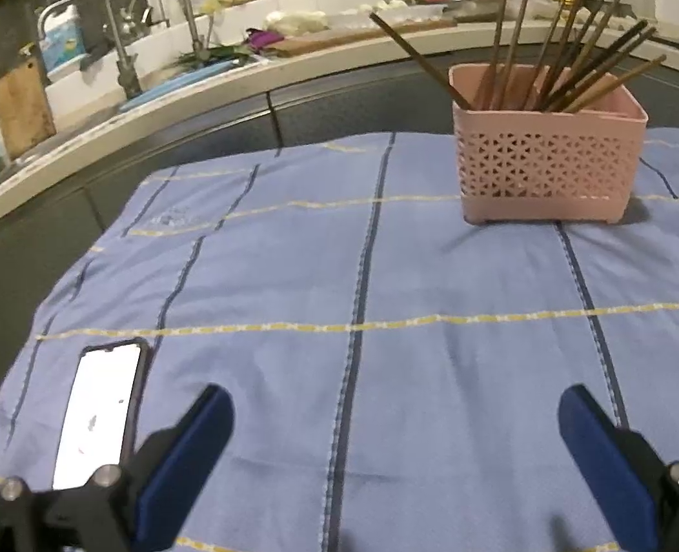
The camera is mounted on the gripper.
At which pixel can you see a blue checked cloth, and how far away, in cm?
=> x=422, y=329, 25.4 cm
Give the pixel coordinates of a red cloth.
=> This image doesn't seem to have a red cloth in it.
